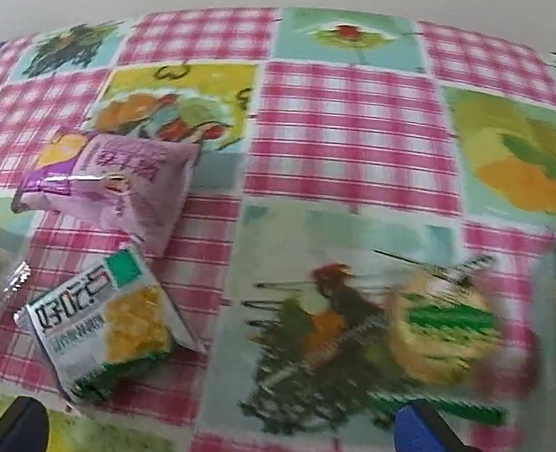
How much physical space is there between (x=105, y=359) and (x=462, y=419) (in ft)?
0.514

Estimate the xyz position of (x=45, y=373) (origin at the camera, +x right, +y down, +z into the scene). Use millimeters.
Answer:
(-113, 71, 173)

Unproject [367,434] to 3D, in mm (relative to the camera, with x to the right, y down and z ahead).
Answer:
(40, 86, 158)

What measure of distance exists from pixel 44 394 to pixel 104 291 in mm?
63

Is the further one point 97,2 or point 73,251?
point 97,2

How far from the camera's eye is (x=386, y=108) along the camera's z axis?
262mm

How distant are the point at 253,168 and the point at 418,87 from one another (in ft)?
0.453

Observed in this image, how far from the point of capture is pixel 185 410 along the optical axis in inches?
6.49

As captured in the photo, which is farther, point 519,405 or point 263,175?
point 263,175

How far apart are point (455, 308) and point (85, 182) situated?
18.5 centimetres

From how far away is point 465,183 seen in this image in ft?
0.749

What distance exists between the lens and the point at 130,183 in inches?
7.59

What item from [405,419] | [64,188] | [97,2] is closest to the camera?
[405,419]

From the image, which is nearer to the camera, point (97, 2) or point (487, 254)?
point (487, 254)

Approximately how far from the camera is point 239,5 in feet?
1.141

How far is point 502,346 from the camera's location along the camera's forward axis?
177mm

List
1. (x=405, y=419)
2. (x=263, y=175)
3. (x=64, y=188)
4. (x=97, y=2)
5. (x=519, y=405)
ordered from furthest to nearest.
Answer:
(x=97, y=2) > (x=263, y=175) > (x=64, y=188) > (x=519, y=405) > (x=405, y=419)

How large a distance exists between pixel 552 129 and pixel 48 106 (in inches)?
15.11

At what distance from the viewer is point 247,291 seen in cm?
19.7

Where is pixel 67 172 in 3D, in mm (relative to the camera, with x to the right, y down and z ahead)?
(-107, -30, 196)

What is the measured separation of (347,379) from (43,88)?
0.320m

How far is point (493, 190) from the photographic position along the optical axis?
226mm

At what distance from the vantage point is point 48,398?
165 millimetres
